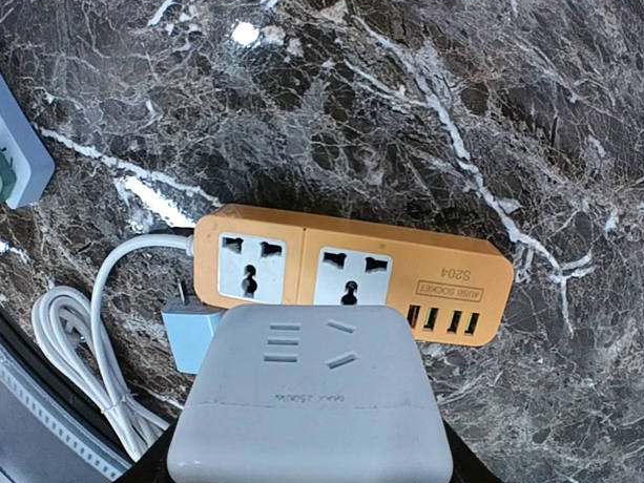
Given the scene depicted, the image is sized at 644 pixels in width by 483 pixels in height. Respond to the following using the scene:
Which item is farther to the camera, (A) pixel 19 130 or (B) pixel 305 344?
(A) pixel 19 130

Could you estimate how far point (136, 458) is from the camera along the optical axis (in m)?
0.066

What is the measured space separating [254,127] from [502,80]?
135 millimetres

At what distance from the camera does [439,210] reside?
184 millimetres

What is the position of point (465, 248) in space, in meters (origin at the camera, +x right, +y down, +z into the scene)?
(0.068, 0.003, 0.161)

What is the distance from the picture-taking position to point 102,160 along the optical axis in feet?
0.655

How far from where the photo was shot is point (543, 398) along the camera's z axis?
8.19 inches

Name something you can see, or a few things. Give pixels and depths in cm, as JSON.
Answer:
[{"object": "orange power strip", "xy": [351, 273], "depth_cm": 16.7}, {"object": "white adapter block", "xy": [309, 410], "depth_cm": 6.8}, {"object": "blue plug", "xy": [188, 336], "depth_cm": 19.4}]

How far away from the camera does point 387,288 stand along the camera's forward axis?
167 mm

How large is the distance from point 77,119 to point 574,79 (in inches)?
12.09

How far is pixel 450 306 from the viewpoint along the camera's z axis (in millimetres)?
164

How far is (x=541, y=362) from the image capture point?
201 millimetres

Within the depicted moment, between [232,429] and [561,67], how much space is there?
21.8 cm

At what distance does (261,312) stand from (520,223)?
153mm

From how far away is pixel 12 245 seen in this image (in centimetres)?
23.2

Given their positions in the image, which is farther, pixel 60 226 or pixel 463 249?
pixel 60 226

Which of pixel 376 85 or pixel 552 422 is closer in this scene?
pixel 376 85

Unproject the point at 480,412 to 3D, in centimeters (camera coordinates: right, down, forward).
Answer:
(11.1, 11.8, 21.6)
